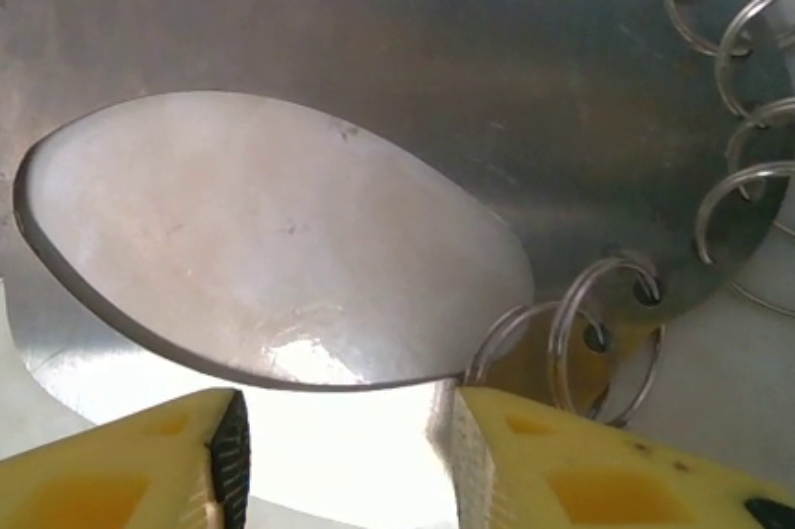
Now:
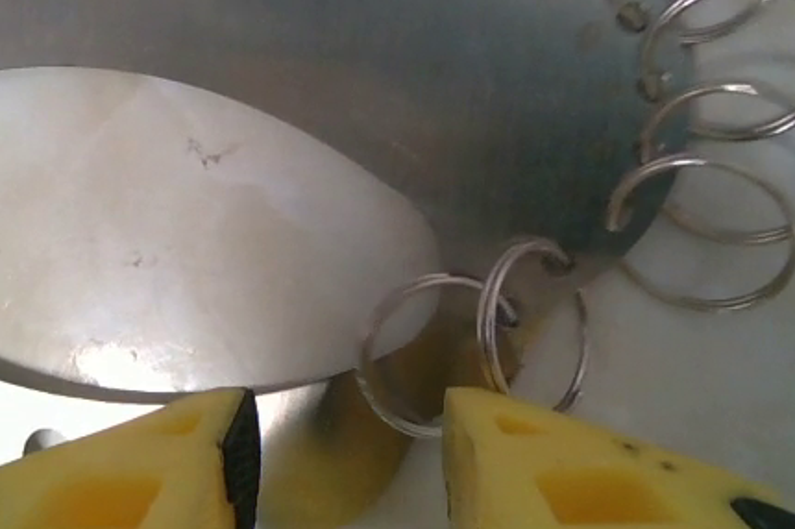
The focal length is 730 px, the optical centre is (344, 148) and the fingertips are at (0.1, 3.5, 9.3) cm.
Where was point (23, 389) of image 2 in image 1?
[179, 367]
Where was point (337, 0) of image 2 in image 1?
[448, 26]
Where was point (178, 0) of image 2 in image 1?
[306, 32]
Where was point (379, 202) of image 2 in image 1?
[482, 221]
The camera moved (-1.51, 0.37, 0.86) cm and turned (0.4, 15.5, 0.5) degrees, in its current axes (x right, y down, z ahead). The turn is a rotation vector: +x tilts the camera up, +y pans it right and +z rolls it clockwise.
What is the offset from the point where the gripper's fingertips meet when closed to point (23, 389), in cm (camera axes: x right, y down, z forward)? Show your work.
Match in image 1: (179, 367)
Lens distortion: small
With the camera's turn undone = (179, 367) rotated by (-0.4, -15.5, -0.5) degrees = (-46, 399)
Parallax in x = -46 − 23 = -69 px
Pixels from centre = -46 − 344 = -390 px
Depth = (focal length × move right − pixels from centre × move ahead) / parallax = (730 × (-1.51) − (-390) × 0.86) / (-69) = (-1102.3 − (-335.4)) / (-69) = -766.9 / (-69) = 11.1 cm
Right of the camera = (x − centre x) × depth / focal length = (23 − 344) × 11.1 / 730 = -4.9 cm
Down from the camera = (y − centre y) × depth / focal length = (389 − 148) × 11.1 / 730 = 3.7 cm
From the fingertips = (right, down, depth) − fingertips = (-4.9, 3.7, 11.1) − (0.1, 3.5, 9.3) = (-5.0, 0.2, 1.8) cm
Between the fingers? no
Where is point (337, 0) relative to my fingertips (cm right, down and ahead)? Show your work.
Match in image 1: (448, 26)
Lens distortion: small
With the camera's turn undone = (448, 26) rotated by (-0.4, -15.5, -0.5) degrees = (248, 31)
Parallax in x = 248 − 337 = -89 px
Pixels from centre = 248 − 344 = -96 px
Depth = (focal length × move right − pixels from centre × move ahead) / parallax = (730 × (-1.51) − (-96) × 0.86) / (-89) = (-1102.3 − (-82.56)) / (-89) = -1019.74 / (-89) = 11.5 cm
Right of the camera = (x − centre x) × depth / focal length = (337 − 344) × 11.5 / 730 = -0.1 cm
Down from the camera = (y − centre y) × depth / focal length = (0 − 148) × 11.5 / 730 = -2.3 cm
From the fingertips = (right, down, depth) − fingertips = (-0.1, -2.3, 11.5) − (0.1, 3.5, 9.3) = (-0.2, -5.8, 2.2) cm
Between the fingers? no
